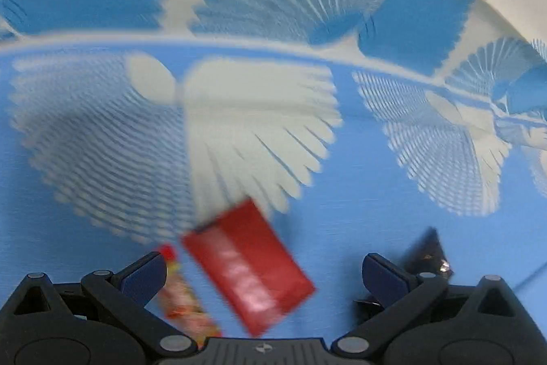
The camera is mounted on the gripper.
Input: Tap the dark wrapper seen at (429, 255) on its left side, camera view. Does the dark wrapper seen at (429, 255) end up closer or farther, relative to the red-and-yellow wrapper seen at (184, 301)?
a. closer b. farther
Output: b
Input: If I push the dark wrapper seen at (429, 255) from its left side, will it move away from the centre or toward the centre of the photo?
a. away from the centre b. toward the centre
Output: a
